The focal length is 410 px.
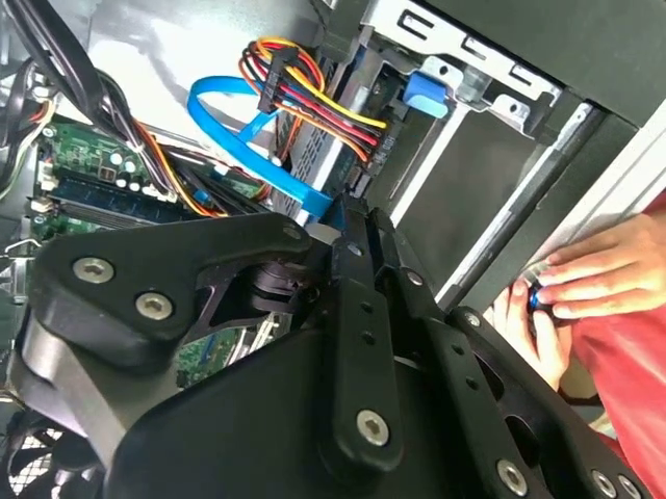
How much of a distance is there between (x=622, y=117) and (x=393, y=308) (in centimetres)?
12.4

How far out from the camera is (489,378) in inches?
4.15

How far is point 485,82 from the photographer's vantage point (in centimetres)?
16.0

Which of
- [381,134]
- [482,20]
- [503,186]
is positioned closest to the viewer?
[482,20]

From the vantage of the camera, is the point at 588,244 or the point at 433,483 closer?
the point at 433,483

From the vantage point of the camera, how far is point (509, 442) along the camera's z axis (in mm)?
72

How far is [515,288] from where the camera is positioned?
44.7 cm

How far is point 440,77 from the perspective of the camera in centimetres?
15.3

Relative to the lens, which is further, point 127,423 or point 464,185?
point 464,185

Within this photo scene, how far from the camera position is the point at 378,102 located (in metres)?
0.166

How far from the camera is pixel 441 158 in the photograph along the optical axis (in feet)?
0.899

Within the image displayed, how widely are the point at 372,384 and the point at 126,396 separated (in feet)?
0.129

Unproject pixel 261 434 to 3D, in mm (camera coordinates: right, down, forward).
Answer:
(-10, 28, 62)

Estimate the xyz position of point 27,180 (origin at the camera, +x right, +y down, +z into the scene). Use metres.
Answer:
(-0.220, -0.049, 0.295)

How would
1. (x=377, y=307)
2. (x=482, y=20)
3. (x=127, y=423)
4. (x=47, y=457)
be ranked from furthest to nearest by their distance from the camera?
(x=47, y=457) > (x=482, y=20) > (x=377, y=307) > (x=127, y=423)

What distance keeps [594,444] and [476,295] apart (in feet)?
0.386

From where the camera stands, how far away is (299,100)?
15.7 centimetres

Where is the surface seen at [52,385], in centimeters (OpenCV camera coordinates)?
(-4.8, 2.4, 7.0)

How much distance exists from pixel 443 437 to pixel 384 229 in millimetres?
85

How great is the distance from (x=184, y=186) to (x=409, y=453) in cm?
22.9

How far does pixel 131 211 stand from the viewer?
290 mm

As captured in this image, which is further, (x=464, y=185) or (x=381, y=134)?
(x=464, y=185)

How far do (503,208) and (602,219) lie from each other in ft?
1.059
